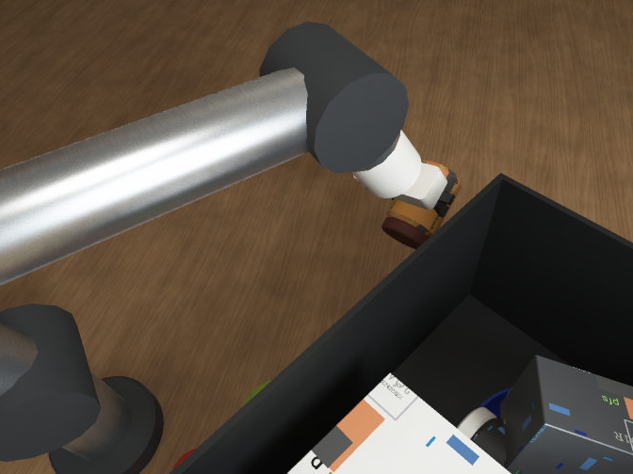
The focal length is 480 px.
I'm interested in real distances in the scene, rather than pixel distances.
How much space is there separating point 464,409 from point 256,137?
1.296 ft

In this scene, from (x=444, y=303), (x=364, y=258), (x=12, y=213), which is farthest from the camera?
(x=364, y=258)

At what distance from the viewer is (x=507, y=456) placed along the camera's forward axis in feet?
1.31

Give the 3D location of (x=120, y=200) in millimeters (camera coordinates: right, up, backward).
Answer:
(-135, 25, -329)

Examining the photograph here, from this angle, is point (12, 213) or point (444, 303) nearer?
point (12, 213)

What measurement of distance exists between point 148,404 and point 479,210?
429 millimetres

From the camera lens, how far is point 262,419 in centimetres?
37.8

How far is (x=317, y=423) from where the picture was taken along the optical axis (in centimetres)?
48.4

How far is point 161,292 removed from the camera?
0.70 meters

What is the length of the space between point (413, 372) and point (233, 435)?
0.29 m

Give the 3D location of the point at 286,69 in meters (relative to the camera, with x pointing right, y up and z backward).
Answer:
(-0.024, 0.138, -0.393)

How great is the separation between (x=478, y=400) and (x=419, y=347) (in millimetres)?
90

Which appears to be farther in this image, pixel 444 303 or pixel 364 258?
pixel 364 258

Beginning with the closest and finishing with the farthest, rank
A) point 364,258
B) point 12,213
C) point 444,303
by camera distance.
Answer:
point 12,213
point 444,303
point 364,258

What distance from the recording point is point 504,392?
509mm

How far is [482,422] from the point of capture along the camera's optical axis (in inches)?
17.11

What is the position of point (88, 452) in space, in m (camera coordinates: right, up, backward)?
(-0.240, -0.227, -0.504)

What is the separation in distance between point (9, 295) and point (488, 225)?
0.68 meters

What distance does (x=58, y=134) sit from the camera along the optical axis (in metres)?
0.96

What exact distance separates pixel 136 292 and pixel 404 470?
1.576ft

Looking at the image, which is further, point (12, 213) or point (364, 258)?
point (364, 258)

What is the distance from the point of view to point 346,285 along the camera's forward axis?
67.1cm

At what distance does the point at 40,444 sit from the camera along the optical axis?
1.386 feet
